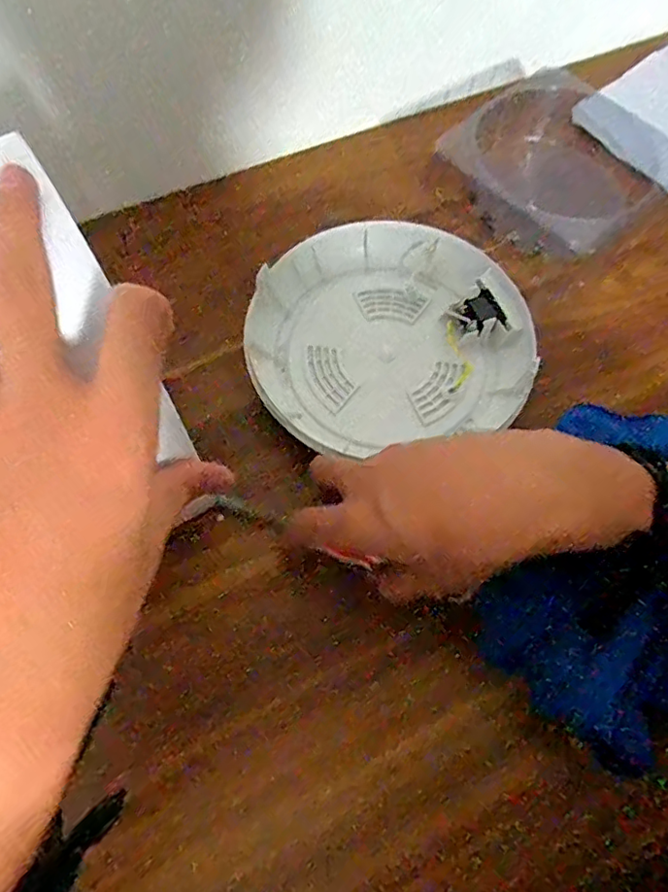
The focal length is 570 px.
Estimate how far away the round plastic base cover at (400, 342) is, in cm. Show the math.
Edges: (242, 342), (538, 344)
Actual size: about 22.2 cm
Size in the image = sqrt((538 - 242)^2 + (344 - 342)^2) = 296 px
Depth = focal length * actual size / size in the image = 570 * 22.2 / 296 = 42.8 cm
